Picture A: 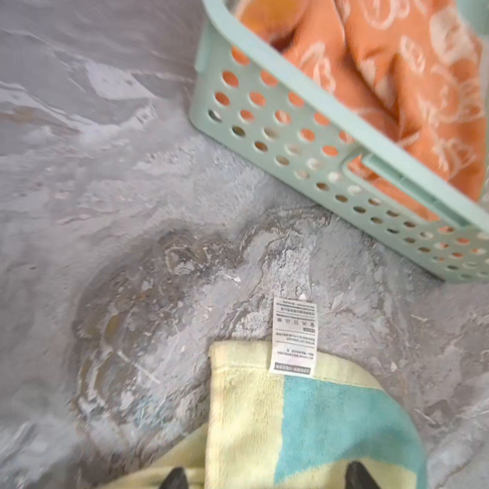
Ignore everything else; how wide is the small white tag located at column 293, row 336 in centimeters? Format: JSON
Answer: {"result_cm": 3.1}
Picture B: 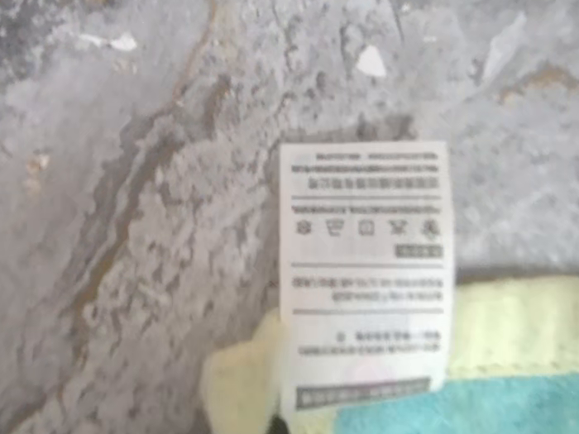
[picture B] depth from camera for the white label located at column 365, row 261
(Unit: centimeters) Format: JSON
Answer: {"result_cm": 10.2}
